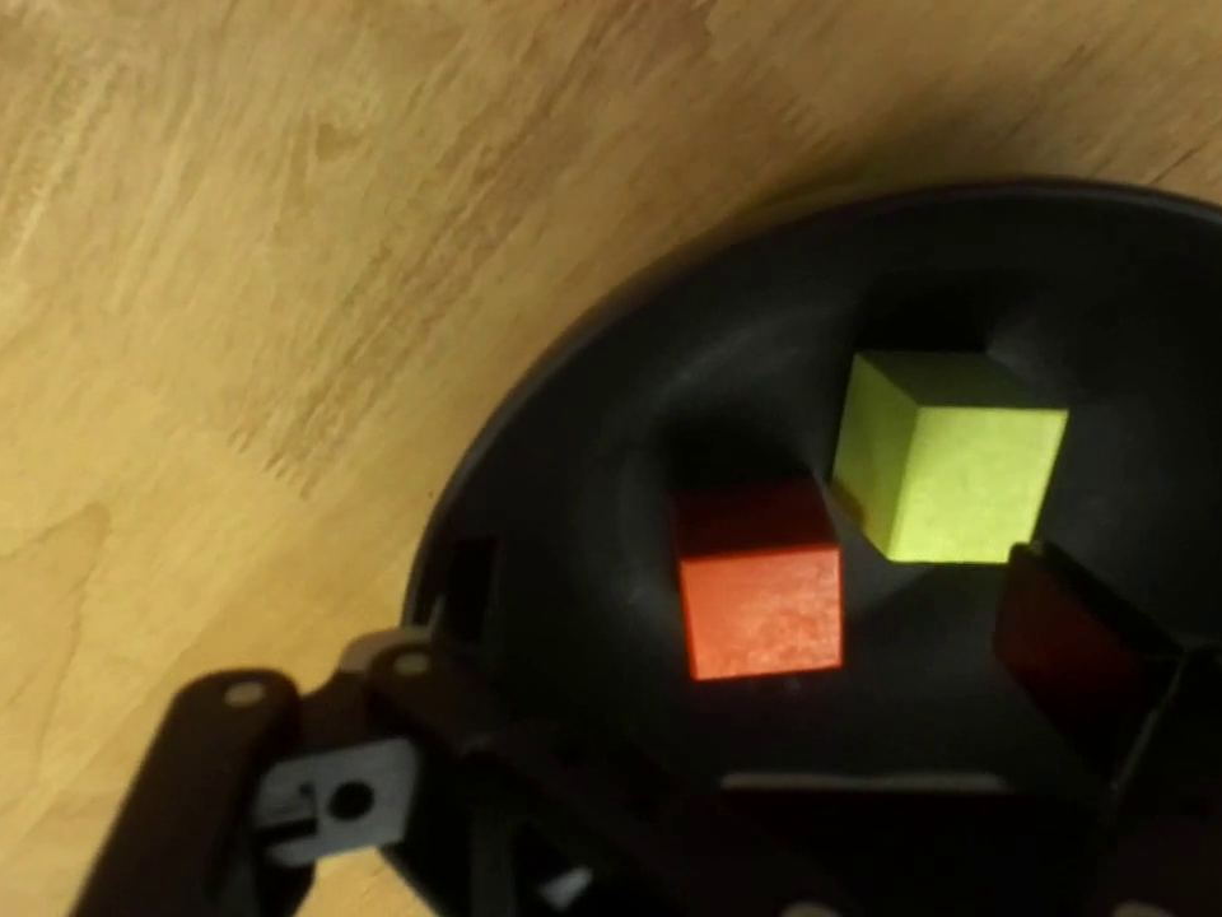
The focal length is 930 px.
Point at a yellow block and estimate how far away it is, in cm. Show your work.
Location: (976, 488)
Opposite edges: (840, 439), (1048, 480)
Size in pixels = √((1048 − 840)² + (480 − 439)²) = 212 px
Physical size ≈ 4.0 cm
Distance = focal length × physical size / size in pixels = 930 × 4.0 / 212 = 17.5 cm
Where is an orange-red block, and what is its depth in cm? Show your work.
Location: (765, 615)
Opposite edges: (752, 487), (769, 675)
Size in pixels = √((769 − 752)² + (675 − 487)²) = 189 px
Physical size ≈ 3.9 cm
Distance = focal length × physical size / size in pixels = 930 × 3.9 / 189 = 19.2 cm
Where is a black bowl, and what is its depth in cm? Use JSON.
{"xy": [1218, 324], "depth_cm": 16.6}
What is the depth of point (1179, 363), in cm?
17.7
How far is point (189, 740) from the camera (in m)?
0.099
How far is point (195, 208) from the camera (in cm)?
18.4
